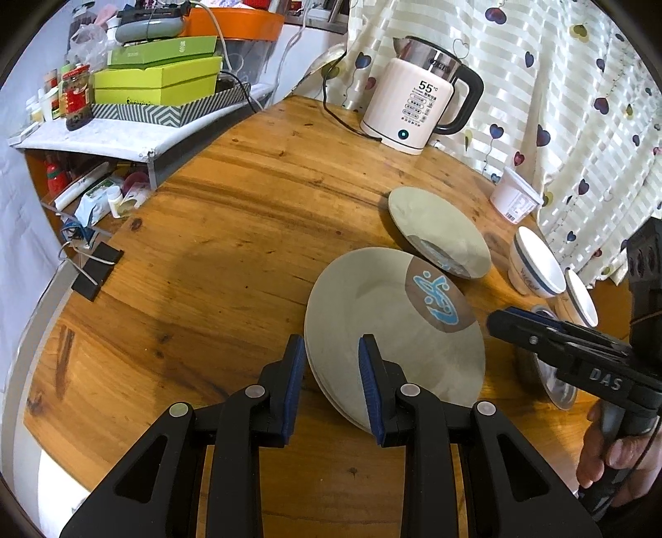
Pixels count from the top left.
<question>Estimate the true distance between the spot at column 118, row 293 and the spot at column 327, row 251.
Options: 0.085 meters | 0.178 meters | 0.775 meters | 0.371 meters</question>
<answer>0.178 meters</answer>
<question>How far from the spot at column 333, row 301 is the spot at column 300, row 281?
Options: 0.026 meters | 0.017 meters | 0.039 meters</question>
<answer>0.039 meters</answer>
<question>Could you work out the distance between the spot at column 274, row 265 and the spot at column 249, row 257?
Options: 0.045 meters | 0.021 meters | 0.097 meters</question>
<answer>0.021 meters</answer>
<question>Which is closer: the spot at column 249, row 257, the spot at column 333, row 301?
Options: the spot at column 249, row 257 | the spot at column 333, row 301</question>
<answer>the spot at column 333, row 301</answer>
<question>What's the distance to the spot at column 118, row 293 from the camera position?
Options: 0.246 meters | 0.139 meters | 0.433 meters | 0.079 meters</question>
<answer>0.139 meters</answer>
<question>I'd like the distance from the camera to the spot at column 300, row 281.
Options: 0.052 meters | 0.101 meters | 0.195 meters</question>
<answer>0.195 meters</answer>
